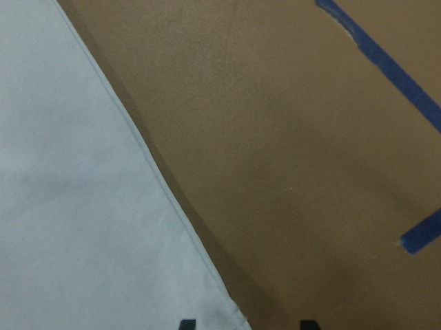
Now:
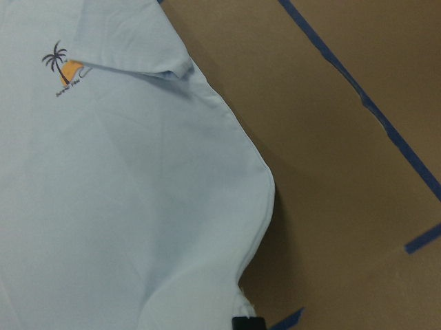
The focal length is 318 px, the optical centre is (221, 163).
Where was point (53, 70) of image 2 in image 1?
out of view
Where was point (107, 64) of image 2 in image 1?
out of view
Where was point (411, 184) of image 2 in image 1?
[379, 99]
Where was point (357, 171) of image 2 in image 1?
[287, 84]
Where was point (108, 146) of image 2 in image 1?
out of view
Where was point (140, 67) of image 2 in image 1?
out of view
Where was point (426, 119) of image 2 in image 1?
out of view
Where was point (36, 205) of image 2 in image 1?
out of view
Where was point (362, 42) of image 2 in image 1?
out of view
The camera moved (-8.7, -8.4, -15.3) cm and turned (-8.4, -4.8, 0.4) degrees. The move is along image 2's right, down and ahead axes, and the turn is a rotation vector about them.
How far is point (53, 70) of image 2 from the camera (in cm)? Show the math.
In image 1: out of view, so can't triangulate
Depth by eye ~ 43.6 cm
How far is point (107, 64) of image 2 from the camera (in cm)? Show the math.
In image 1: out of view, so can't triangulate
Depth by eye ~ 41.6 cm
